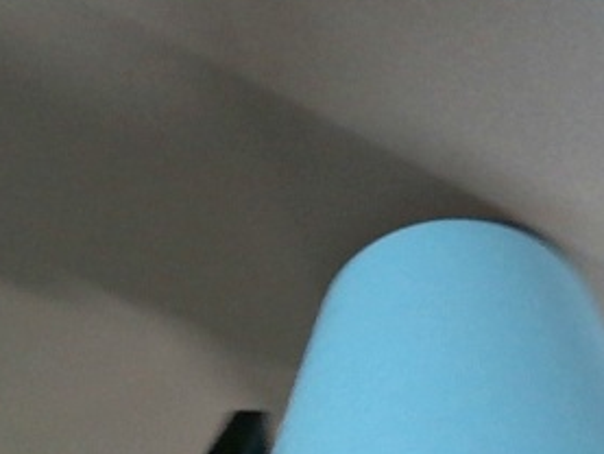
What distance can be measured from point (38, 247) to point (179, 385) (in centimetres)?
4.6

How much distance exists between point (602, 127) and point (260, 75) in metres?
0.06

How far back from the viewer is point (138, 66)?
16.1 centimetres

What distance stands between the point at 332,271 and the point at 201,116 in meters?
0.04

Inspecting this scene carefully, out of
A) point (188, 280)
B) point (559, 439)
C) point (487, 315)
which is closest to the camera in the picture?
point (559, 439)

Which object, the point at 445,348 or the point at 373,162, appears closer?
the point at 445,348

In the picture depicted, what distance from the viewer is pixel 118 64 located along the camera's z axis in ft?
0.53

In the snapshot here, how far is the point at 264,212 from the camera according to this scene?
0.568ft

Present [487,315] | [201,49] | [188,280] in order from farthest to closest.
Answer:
[188,280]
[201,49]
[487,315]

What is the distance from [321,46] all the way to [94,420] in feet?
0.37

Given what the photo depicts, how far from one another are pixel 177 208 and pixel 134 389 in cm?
5.3

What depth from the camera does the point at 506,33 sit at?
0.477ft

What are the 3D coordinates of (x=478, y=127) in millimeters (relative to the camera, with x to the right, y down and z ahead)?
(33, -19, 156)

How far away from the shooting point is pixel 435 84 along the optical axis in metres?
0.15

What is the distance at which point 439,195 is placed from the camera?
0.540 ft

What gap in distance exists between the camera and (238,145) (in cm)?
16.6

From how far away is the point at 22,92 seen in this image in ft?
0.55

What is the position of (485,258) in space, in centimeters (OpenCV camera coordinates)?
(3.3, 0.6, 15.3)

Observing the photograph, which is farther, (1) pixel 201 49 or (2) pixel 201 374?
(2) pixel 201 374

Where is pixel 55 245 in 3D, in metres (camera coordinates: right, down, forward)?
(-0.053, 0.004, 0.187)

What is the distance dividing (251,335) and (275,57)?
65mm

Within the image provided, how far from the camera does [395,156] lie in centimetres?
16.2

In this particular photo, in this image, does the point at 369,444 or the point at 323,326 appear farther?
the point at 323,326
